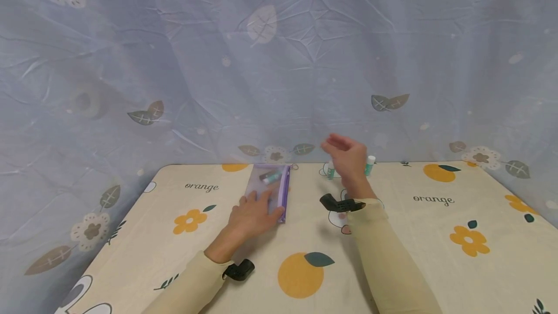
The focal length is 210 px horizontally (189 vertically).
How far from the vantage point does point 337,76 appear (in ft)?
1.62

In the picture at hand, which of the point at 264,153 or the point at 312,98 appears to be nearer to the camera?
the point at 312,98

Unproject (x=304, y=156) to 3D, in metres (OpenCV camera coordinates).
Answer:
(0.082, 0.001, 0.668)

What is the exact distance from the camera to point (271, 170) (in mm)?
619

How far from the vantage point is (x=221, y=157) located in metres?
0.68

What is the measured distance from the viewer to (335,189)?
57.9 cm

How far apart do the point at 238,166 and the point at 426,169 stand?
58.8cm

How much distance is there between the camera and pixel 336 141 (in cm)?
49.0

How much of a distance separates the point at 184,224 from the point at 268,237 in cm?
20.5

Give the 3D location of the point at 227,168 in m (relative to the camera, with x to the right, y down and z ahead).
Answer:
(-0.163, 0.044, 0.663)

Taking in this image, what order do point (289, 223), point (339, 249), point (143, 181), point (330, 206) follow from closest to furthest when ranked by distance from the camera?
point (330, 206)
point (339, 249)
point (289, 223)
point (143, 181)

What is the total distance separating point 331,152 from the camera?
0.45 meters

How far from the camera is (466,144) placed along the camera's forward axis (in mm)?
647

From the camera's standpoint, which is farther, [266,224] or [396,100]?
[396,100]

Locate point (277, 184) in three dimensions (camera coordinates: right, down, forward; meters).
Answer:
(-0.006, 0.088, 0.589)

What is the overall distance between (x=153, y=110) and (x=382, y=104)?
0.59 meters

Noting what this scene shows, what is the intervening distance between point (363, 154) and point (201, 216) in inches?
16.20

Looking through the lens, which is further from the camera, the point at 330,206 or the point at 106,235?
the point at 106,235

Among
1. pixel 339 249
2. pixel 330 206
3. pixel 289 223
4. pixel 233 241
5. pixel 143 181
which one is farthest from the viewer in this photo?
pixel 143 181

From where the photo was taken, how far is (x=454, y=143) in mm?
639

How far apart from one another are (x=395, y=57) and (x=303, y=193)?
1.357 feet

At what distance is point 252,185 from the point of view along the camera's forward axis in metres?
0.59

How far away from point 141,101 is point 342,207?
537 millimetres
